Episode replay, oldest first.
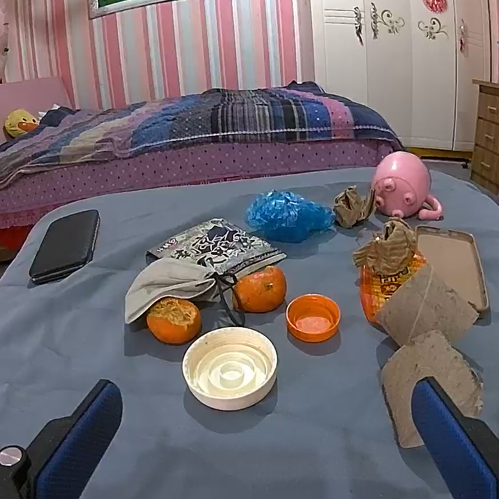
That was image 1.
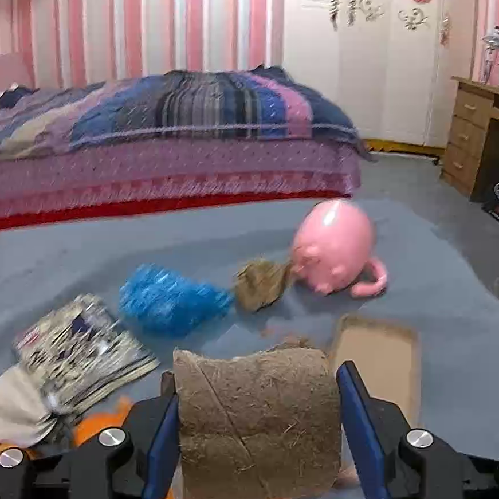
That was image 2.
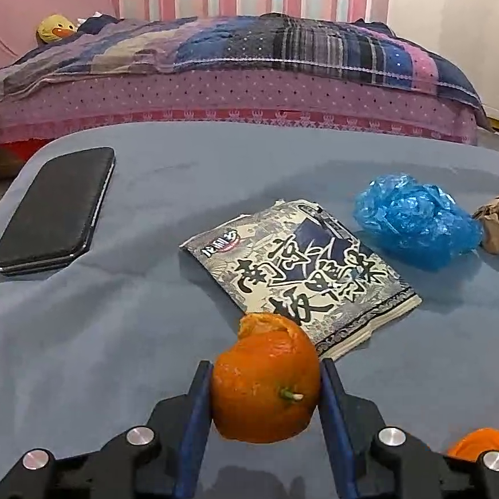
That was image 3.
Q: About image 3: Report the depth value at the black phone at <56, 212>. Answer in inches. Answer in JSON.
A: {"answer_in": 9.3}
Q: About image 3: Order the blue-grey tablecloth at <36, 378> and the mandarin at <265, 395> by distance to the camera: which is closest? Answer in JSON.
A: {"answer": "mandarin"}
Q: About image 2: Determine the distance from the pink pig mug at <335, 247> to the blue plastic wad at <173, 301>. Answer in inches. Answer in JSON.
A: {"answer_in": 6.0}
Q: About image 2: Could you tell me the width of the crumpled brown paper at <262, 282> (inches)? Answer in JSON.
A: {"answer_in": 1.9}
